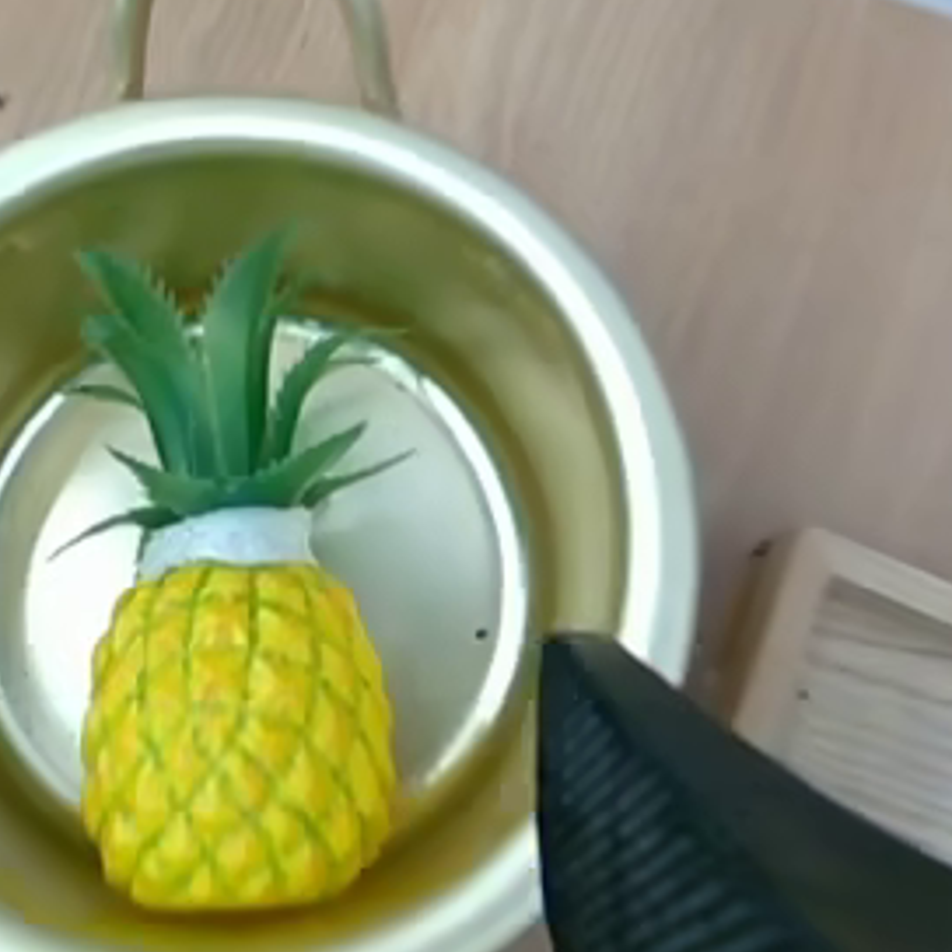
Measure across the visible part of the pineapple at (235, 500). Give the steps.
Actual span ≈ 12.0 cm
Edge pixels: (233, 264), (239, 908)
Apparent span = √((239 - 233)² + (908 - 264)²) = 644 px
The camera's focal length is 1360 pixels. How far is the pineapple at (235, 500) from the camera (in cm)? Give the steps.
Distance = focal length × actual span / apparent span = 1360 × 12.0 / 644 = 25.3 cm
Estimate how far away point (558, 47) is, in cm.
34.6
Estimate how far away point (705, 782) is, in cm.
8.4
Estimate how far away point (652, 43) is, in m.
0.34
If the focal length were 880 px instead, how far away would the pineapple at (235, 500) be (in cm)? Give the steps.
Distance = focal length × actual span / apparent span = 880 × 12.0 / 644 = 16.4 cm
